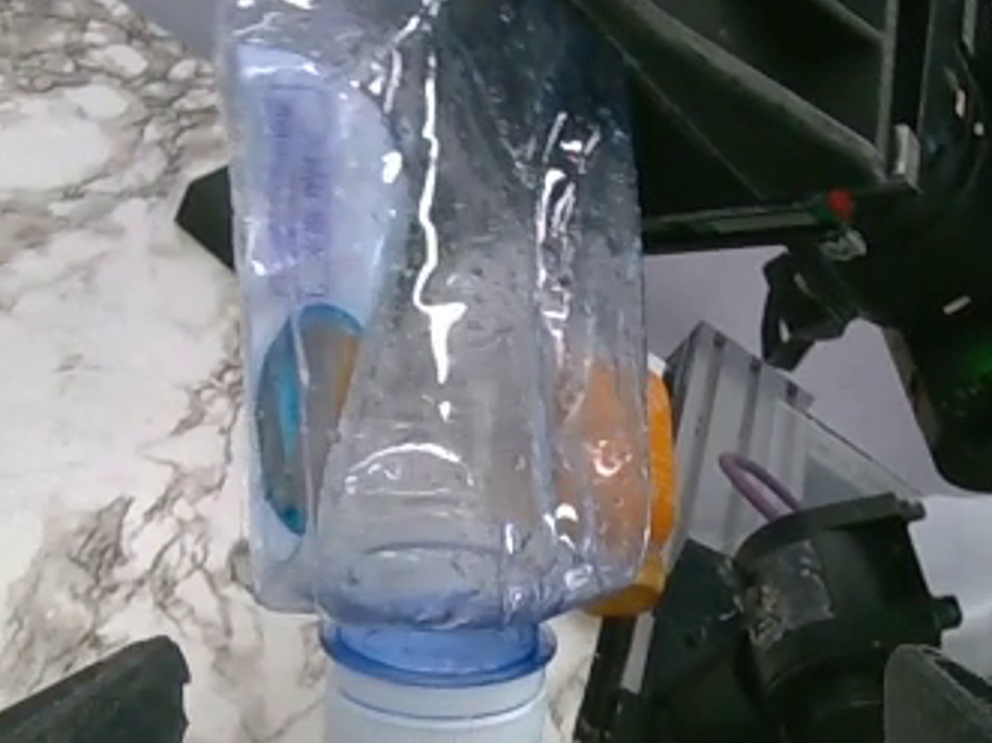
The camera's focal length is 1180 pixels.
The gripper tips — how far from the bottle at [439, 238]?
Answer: Roughly 0.055 m.
